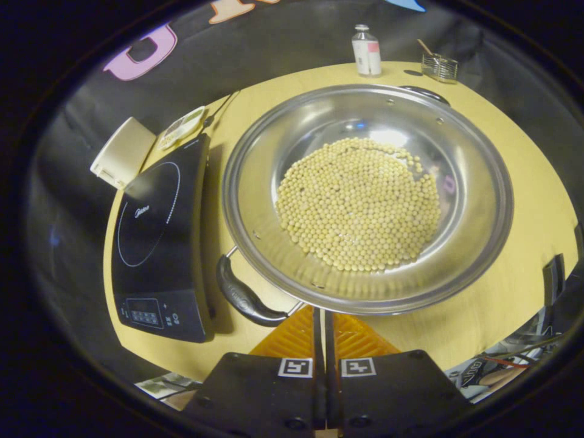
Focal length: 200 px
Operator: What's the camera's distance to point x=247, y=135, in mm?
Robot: 206 millimetres
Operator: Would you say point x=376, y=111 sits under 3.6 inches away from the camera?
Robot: Nope
